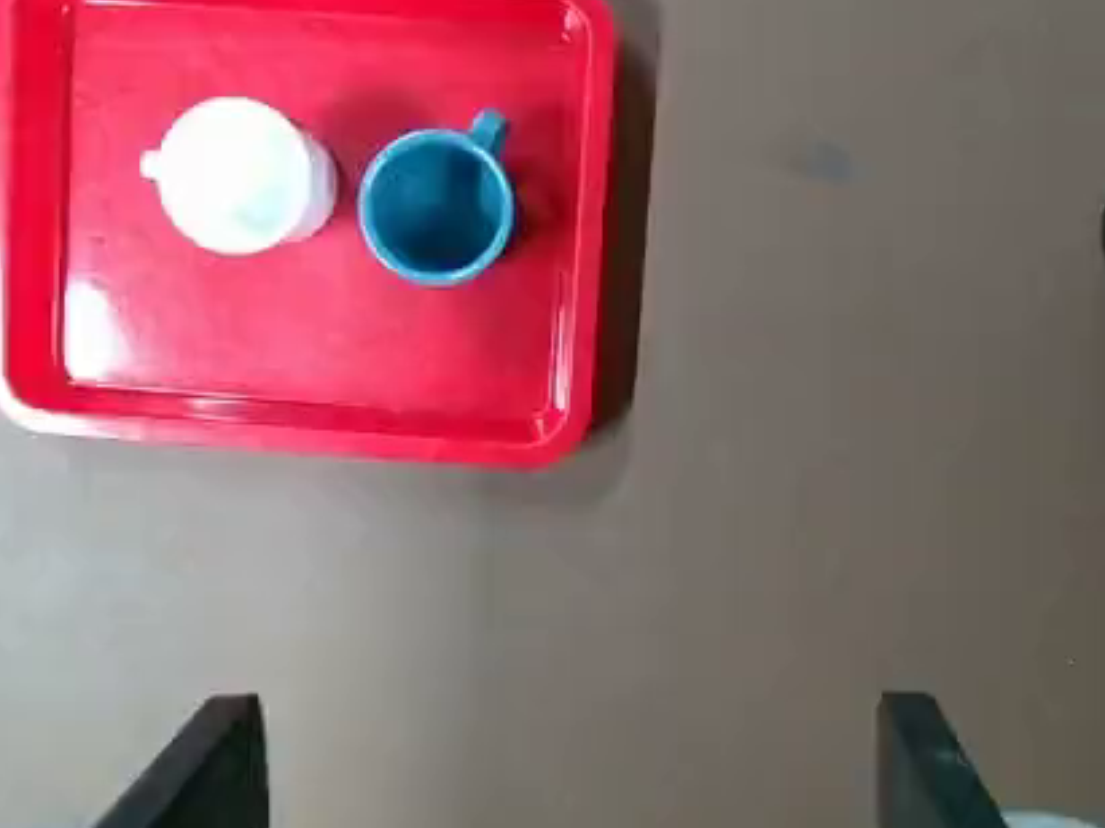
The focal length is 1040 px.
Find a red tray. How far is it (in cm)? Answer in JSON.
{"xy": [130, 334], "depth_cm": 58.8}
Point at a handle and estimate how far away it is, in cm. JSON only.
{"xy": [487, 130], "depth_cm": 52.6}
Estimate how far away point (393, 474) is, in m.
0.595
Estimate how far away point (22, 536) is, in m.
0.598
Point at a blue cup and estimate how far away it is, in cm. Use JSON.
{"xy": [434, 192], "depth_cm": 56.9}
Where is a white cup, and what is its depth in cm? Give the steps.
Position in the image: (243, 178)
Edges: (180, 118), (299, 238)
Span in the image = √((299 - 180)² + (238 - 118)²) = 169 px
Real span ≈ 8.4 cm
Distance = focal length × real span / span in the image = 1040 × 8.4 / 169 = 51.7 cm
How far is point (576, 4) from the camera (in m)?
0.540
